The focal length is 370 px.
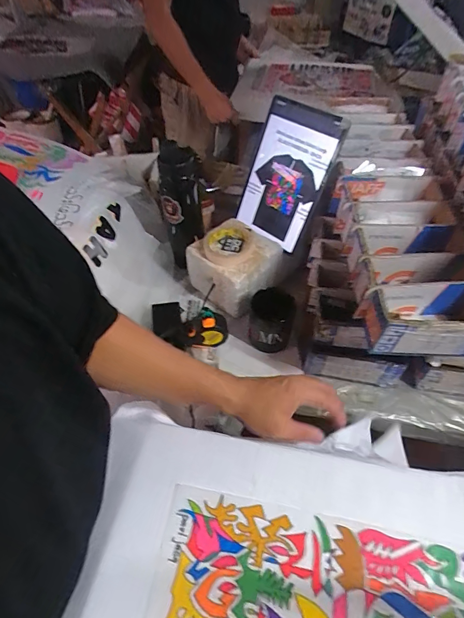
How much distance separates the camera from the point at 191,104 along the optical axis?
1.228 meters

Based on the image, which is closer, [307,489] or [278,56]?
[307,489]

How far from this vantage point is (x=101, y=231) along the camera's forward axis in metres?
0.656

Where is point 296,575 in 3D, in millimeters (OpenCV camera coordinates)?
(66, 271, 377)

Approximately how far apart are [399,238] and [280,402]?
32.5 centimetres

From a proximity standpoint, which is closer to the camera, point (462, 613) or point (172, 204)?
point (462, 613)

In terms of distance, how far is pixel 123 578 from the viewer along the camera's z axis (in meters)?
0.376

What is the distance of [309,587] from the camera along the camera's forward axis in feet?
1.214

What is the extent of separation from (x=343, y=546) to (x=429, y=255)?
0.382 meters

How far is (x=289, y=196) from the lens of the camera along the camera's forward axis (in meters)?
0.704

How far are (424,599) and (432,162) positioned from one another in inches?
27.41

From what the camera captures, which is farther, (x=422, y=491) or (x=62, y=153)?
(x=62, y=153)

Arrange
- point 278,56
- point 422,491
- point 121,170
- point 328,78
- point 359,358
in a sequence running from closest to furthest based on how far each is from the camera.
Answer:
point 422,491
point 359,358
point 121,170
point 328,78
point 278,56

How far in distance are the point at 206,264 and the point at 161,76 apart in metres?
0.958

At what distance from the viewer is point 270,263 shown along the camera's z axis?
71.1cm

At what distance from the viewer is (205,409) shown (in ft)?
2.294

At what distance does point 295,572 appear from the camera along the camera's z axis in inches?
14.88

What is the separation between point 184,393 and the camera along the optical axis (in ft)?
1.463

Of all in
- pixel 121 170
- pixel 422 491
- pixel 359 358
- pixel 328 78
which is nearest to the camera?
pixel 422 491

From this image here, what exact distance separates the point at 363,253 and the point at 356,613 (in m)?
0.408

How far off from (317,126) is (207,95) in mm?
661

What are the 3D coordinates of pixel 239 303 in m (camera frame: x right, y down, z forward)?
(0.014, -0.011, 0.704)

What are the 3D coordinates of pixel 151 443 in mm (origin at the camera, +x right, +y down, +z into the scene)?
(-100, 169, 465)
